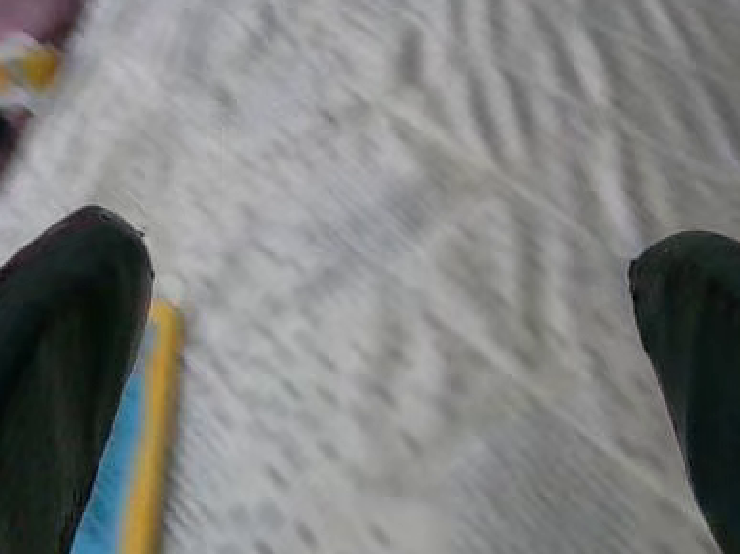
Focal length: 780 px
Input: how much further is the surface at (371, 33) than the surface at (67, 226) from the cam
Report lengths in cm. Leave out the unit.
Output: 45.6
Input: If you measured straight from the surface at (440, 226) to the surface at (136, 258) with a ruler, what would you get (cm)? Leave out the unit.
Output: 32.4
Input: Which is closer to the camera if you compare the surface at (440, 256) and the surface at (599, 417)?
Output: surface at (599, 417)
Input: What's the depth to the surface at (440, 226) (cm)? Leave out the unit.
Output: 41.3
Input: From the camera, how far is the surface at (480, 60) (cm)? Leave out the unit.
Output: 52.8
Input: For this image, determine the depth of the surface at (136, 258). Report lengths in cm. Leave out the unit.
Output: 9.7
